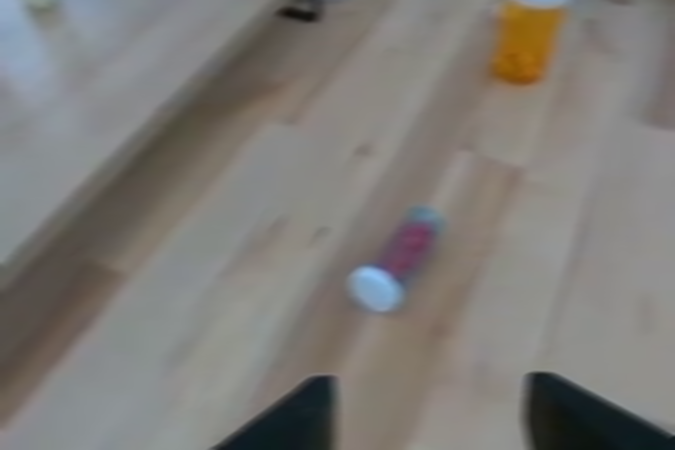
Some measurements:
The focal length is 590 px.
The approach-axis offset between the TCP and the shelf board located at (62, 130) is 24.0 centimeters.
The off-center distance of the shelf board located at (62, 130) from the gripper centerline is 18.5 centimeters to the left.
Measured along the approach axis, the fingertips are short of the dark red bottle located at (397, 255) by 20.8 centimeters.
